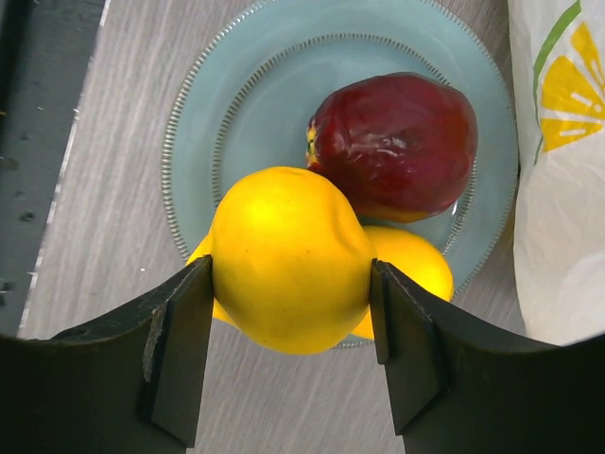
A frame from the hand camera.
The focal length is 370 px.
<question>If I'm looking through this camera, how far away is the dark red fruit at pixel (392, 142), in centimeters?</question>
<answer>16.6 cm</answer>
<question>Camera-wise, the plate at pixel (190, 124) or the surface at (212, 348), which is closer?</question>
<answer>the plate at pixel (190, 124)</answer>
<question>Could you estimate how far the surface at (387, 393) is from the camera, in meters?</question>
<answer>0.290 m</answer>
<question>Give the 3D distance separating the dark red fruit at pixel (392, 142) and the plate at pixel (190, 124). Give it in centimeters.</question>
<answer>10.7 cm</answer>
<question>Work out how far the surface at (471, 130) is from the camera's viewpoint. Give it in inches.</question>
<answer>7.0 in</answer>
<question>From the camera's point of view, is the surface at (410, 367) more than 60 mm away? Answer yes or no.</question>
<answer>yes</answer>
